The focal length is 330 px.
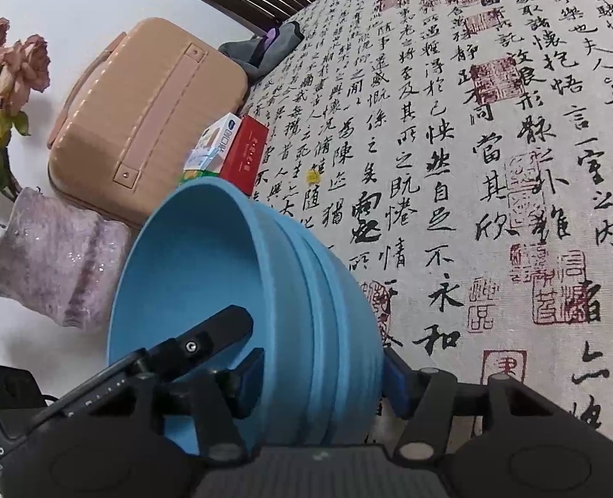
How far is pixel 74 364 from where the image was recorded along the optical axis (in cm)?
43.5

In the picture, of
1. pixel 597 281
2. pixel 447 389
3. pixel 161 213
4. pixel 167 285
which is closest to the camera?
pixel 447 389

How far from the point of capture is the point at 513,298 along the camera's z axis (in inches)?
5.60

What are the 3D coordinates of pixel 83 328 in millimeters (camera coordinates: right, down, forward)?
(-261, 86, 308)

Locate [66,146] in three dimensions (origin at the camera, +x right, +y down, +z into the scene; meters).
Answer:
(-0.308, -0.139, 0.322)

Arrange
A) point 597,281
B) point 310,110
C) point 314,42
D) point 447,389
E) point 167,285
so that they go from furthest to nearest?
1. point 314,42
2. point 310,110
3. point 167,285
4. point 597,281
5. point 447,389

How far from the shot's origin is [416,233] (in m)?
0.200

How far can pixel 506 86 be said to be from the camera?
0.608 feet

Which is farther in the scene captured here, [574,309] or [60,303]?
[60,303]

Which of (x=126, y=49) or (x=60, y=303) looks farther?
(x=126, y=49)

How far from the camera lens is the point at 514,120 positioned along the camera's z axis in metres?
0.174

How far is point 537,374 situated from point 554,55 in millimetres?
227

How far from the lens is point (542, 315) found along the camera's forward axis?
127 mm

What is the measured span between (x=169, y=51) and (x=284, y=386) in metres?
0.528

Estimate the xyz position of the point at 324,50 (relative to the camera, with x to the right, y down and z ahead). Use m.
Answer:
(0.022, -0.287, 0.409)

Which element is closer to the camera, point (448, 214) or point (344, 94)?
point (448, 214)

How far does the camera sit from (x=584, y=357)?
0.104m

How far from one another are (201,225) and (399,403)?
0.132 m

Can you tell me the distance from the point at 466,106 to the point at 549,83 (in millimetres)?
69

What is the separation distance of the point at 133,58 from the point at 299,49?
267 millimetres

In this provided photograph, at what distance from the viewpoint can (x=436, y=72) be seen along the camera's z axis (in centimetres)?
23.9

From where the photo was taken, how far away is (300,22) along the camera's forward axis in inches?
21.51

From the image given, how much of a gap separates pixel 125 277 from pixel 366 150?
20.6 centimetres
